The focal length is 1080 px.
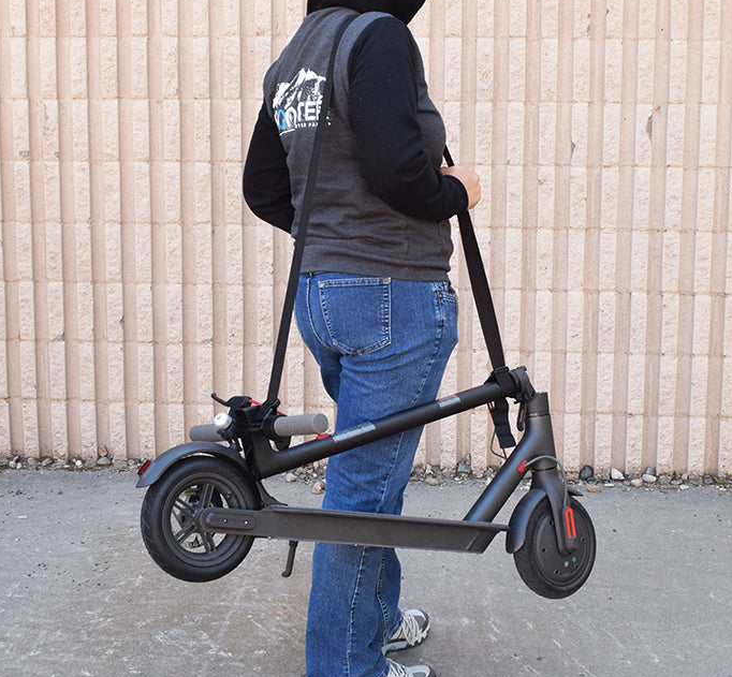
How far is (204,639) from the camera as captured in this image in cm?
326

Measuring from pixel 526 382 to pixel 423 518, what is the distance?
0.45 metres

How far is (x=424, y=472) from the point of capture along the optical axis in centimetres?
462

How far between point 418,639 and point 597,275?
1.86 metres

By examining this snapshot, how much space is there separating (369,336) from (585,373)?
216cm

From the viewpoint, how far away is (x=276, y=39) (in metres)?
4.36

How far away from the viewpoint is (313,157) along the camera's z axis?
96.9 inches

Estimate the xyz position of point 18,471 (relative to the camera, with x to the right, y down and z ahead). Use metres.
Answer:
(-1.49, 0.57, 4.71)

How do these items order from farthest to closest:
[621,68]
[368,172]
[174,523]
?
[621,68] > [174,523] > [368,172]

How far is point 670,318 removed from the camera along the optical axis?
14.6ft

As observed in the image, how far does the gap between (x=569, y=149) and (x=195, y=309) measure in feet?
5.54

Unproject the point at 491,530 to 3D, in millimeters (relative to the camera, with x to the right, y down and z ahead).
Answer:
(308, 471, 2692)

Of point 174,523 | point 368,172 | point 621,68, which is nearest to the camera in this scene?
point 368,172

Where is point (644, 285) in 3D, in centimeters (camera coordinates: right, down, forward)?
(115, -22, 444)

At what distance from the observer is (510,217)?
14.5ft

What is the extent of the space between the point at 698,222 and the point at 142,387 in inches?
95.3

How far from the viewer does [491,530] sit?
2692 millimetres

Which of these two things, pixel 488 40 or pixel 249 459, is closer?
pixel 249 459

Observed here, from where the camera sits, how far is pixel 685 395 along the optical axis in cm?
451

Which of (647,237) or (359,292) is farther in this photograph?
(647,237)

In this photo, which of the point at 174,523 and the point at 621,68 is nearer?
the point at 174,523

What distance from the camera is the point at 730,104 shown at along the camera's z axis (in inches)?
168

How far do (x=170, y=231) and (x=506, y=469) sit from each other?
2265 mm
